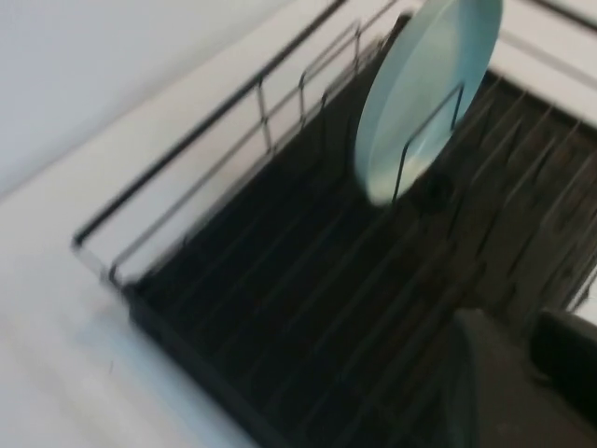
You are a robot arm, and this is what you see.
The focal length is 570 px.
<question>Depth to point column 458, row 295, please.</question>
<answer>48.1 cm.</answer>
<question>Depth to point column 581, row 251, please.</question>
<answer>48.0 cm.</answer>
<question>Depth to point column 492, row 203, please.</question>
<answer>51.7 cm.</answer>
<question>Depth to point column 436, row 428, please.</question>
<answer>43.0 cm.</answer>
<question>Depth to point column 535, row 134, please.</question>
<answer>54.6 cm.</answer>
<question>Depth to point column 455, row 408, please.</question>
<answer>10.5 cm.</answer>
